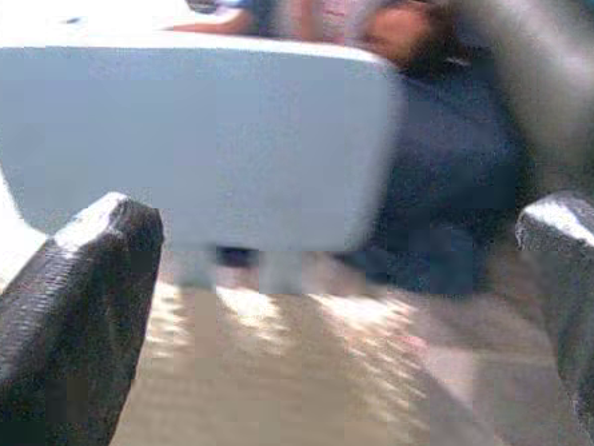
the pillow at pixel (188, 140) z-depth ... 46.0 centimetres
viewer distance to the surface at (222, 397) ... 45.8 centimetres
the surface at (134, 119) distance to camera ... 45.2 centimetres
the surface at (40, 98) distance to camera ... 44.7 centimetres
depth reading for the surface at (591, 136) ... 81.1 centimetres
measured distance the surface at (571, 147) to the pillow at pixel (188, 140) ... 65.3 centimetres
